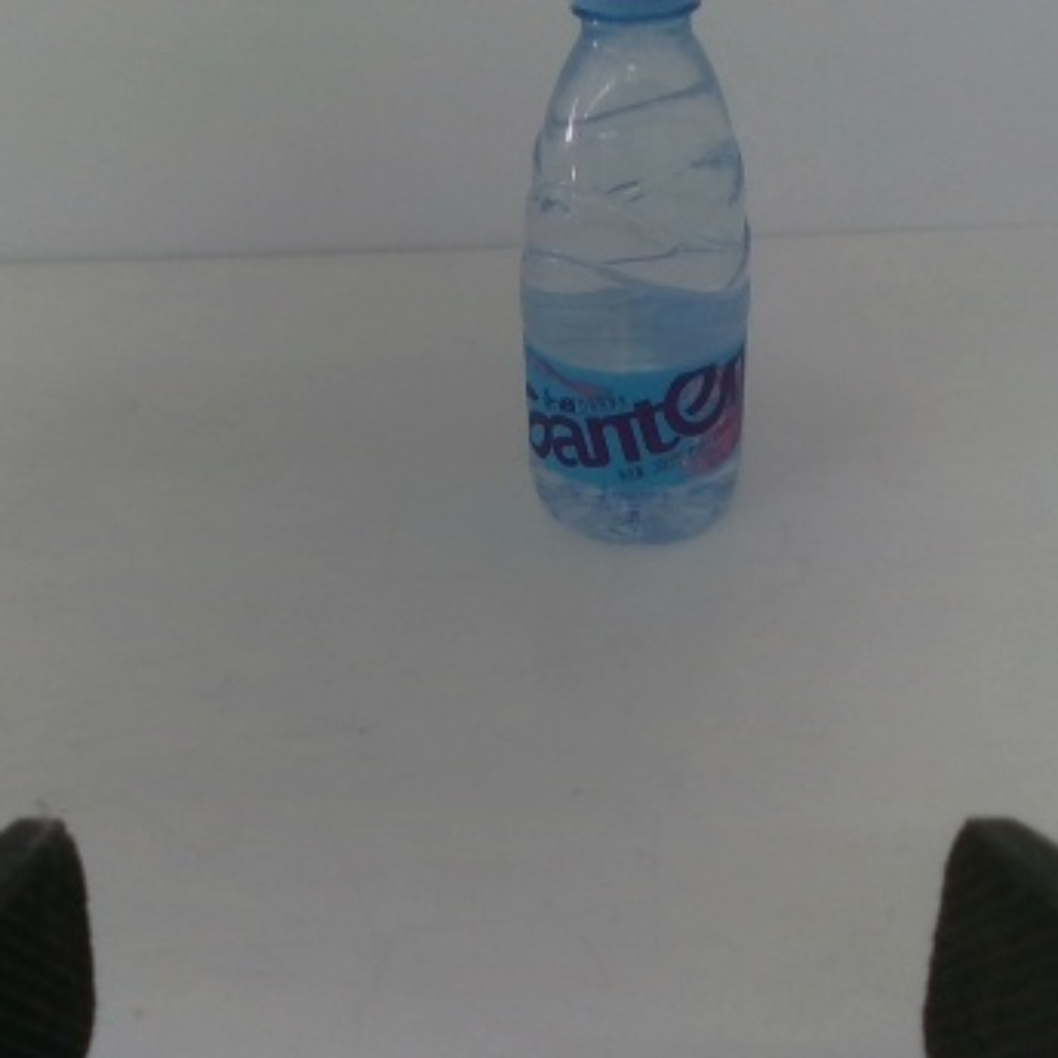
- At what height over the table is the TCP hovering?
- around 14.7 cm
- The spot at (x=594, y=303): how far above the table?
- around 8.2 cm
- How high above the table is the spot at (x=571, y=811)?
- around 0.0 cm
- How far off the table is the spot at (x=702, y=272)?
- around 8.8 cm
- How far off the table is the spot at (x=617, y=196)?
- around 11.0 cm
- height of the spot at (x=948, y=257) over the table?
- around 0.0 cm
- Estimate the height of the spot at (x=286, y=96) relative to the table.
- around 6.8 cm
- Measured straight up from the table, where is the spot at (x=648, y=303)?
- around 8.3 cm
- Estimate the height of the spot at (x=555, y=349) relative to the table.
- around 6.6 cm
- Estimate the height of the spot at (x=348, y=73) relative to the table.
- around 7.7 cm
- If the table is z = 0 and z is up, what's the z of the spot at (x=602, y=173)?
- around 11.5 cm
